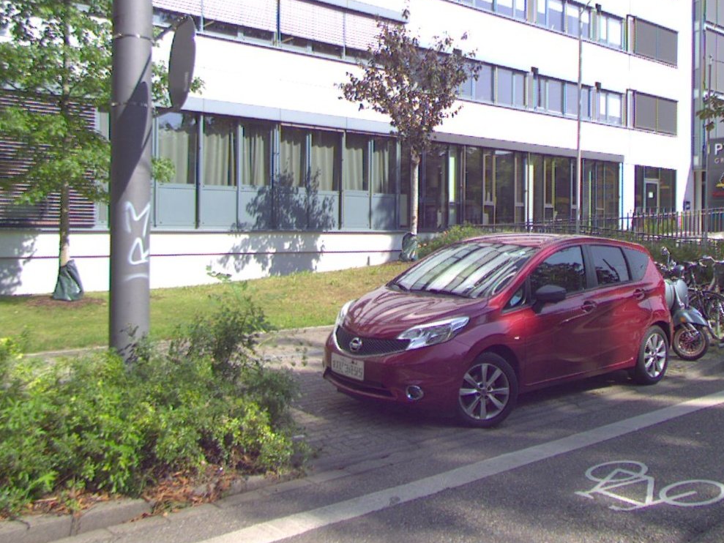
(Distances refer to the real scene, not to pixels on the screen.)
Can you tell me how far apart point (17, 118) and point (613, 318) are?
8472 mm

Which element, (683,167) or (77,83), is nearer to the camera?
(77,83)

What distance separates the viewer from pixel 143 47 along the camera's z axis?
4985 millimetres

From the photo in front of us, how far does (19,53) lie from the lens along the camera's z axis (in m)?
10.9

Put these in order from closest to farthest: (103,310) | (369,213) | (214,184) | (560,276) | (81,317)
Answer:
1. (560,276)
2. (81,317)
3. (103,310)
4. (214,184)
5. (369,213)

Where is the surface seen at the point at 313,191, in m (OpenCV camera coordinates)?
(-1.21, -1.97, 18.46)

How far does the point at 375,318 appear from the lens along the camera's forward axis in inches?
239

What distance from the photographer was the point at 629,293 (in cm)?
710

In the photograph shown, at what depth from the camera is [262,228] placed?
17.4 meters

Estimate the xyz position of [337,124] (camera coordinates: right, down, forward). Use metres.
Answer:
(-0.63, -3.65, 18.51)

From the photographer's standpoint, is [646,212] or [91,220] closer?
[91,220]

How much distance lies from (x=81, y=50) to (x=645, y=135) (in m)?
26.1

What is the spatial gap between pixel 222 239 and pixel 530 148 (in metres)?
13.4

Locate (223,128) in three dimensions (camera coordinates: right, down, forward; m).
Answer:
(-3.26, -3.25, 17.03)

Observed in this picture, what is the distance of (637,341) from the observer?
7.19 m

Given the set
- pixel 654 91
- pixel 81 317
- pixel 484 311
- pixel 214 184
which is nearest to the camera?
pixel 484 311

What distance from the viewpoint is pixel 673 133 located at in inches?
1267

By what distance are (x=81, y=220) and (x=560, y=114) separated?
18.7m

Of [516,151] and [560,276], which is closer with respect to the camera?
[560,276]

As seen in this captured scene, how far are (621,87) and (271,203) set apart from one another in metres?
18.5

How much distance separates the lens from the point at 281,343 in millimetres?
9381

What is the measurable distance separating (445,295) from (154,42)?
2976 millimetres

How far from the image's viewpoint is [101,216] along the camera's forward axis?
15.2 metres
